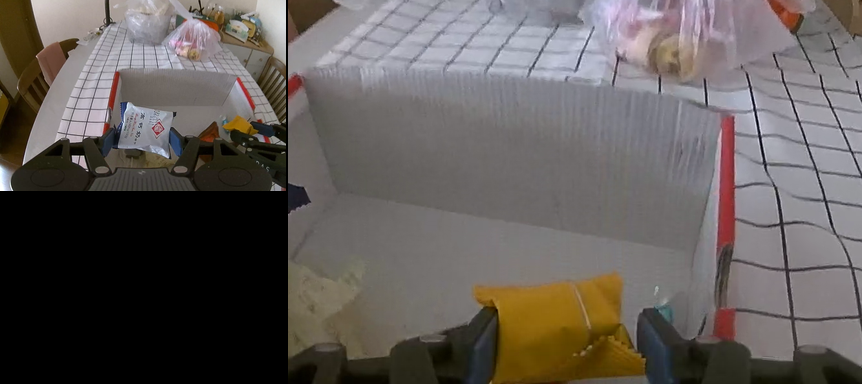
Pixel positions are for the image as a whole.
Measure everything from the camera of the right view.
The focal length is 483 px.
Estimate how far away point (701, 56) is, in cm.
42.9
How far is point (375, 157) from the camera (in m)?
0.302
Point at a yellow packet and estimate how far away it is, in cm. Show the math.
Pixel: (559, 329)
Opposite edges: (554, 283), (563, 383)
Size in pixels = √((563 − 554)² + (383 − 283)²) = 100 px
True size ≈ 2.9 cm
Distance = focal length × true size / size in pixels = 483 × 2.9 / 100 = 14.0 cm
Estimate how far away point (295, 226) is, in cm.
29.0
